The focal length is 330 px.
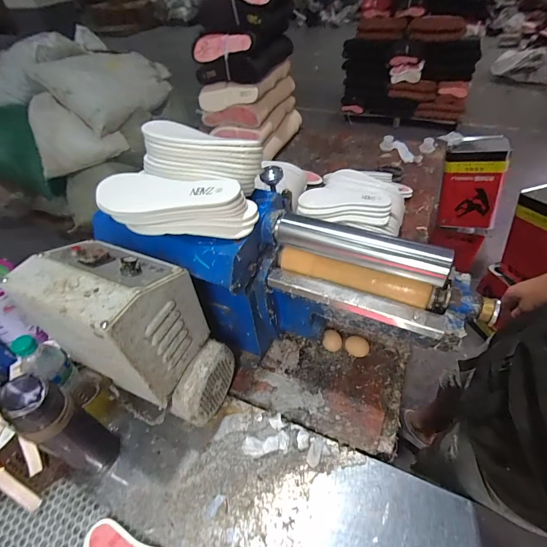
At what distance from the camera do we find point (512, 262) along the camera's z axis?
52.94 inches

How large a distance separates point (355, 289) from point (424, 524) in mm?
386

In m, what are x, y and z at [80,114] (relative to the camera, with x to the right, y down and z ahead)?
(-1.132, -0.934, 1.922)

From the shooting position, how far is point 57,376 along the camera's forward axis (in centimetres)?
56.2

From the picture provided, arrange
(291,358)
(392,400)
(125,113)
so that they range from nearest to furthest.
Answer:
(392,400) → (291,358) → (125,113)

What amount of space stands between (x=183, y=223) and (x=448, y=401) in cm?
103.9

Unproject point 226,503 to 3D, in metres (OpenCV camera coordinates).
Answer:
(-0.079, 0.384, 0.551)

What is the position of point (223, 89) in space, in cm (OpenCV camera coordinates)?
(-17.1, -63.7, 113.5)

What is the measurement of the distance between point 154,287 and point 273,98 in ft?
3.61

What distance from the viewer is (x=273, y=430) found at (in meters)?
0.62

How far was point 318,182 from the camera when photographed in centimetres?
116.4

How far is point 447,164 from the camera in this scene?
142.9 centimetres

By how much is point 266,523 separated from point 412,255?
0.48 m

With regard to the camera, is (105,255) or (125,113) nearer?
(105,255)

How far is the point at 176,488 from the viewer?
56.9 centimetres

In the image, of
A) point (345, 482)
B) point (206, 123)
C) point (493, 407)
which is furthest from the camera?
point (206, 123)

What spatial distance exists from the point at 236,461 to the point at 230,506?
0.07m

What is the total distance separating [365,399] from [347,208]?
17.17 inches

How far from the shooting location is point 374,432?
59.3 cm

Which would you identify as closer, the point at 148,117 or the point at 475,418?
the point at 475,418

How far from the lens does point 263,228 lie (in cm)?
50.4

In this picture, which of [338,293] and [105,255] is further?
[338,293]

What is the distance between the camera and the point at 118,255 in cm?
47.1
